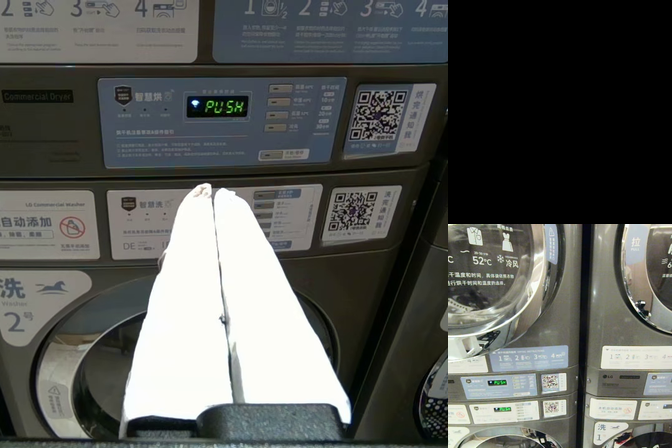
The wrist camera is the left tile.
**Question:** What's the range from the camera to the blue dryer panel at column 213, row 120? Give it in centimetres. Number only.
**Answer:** 47.0

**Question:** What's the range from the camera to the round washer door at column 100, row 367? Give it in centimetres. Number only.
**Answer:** 69.3

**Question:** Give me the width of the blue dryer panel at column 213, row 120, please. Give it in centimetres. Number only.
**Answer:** 10.4

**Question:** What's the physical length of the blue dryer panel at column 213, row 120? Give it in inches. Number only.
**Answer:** 11.0

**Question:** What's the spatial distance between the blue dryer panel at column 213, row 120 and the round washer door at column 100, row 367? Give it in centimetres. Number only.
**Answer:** 45.7

